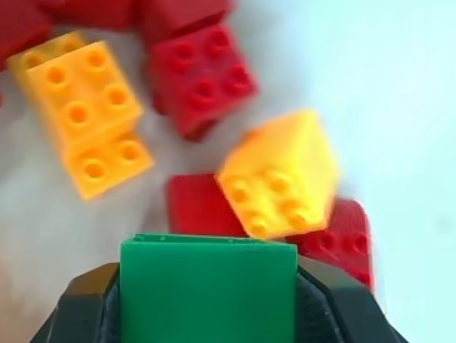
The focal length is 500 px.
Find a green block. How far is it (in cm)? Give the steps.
Position in the image: (198, 293)
Edge pixels: (120, 292), (293, 293)
Span in pixels = √((293 - 120)² + (293 - 292)²) = 173 px
Actual span ≈ 3.1 cm
Distance = focal length · actual span / span in pixels = 500 · 3.1 / 173 = 9.0 cm
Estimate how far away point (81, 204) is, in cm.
16.9
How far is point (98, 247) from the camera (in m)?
0.168
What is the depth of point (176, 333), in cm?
8.9
